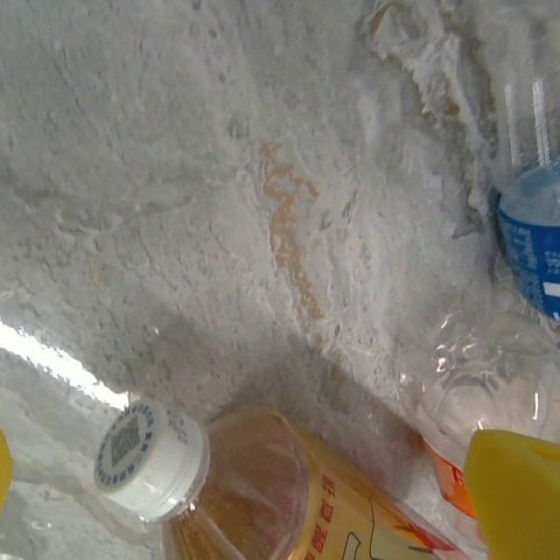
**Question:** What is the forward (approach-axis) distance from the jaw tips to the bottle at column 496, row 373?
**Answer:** about 68 millimeters

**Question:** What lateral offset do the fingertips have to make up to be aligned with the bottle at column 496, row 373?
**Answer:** right by 96 millimeters

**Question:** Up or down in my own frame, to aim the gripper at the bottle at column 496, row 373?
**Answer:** down

